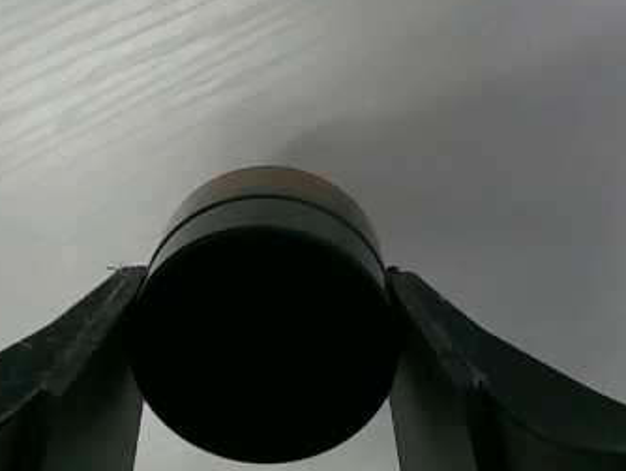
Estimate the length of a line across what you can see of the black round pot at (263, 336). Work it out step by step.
Physical size ~ 5.4 cm
Edges: (227, 174), (289, 460)
Size in pixels = sqrt((289 - 227)**2 + (460 - 174)**2) = 293 px
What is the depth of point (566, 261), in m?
0.177
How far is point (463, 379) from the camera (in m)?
0.088
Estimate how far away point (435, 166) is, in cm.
17.5
